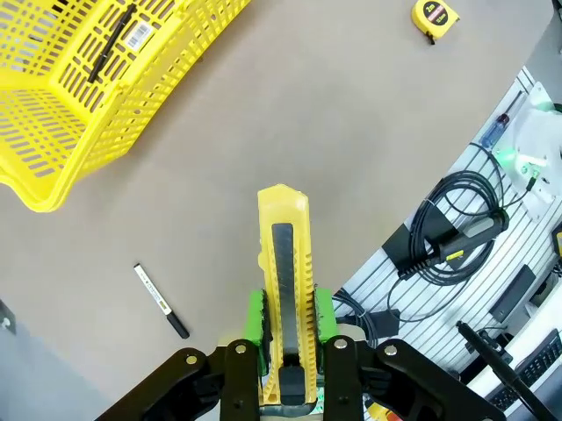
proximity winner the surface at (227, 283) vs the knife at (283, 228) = knife at (283, 228)
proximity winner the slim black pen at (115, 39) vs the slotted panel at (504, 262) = slim black pen
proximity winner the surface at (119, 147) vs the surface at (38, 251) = surface at (119, 147)
